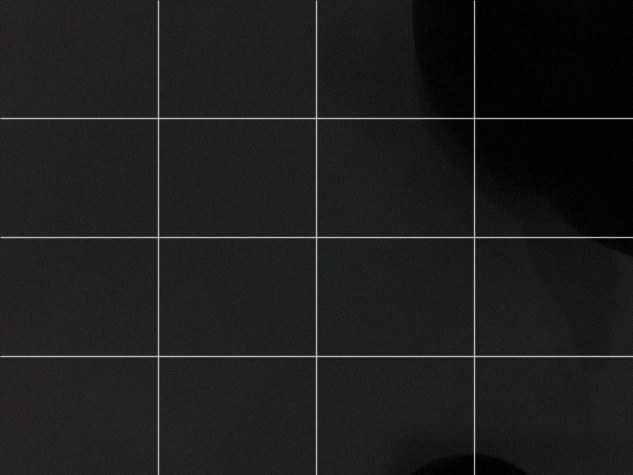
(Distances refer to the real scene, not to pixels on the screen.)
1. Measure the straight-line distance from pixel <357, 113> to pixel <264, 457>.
Approximately 12.4 centimeters
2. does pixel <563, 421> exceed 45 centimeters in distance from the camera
No
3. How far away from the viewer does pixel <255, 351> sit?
Approximately 19.1 centimeters
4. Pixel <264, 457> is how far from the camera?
Approximately 18.2 centimeters
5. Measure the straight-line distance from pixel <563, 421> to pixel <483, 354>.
Approximately 3.4 centimeters
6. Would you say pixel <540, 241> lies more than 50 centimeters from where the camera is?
No
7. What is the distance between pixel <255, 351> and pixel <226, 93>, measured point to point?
Approximately 9.3 centimeters
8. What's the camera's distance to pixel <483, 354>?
Approximately 20.5 centimeters
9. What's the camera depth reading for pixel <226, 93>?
Approximately 21.6 centimeters
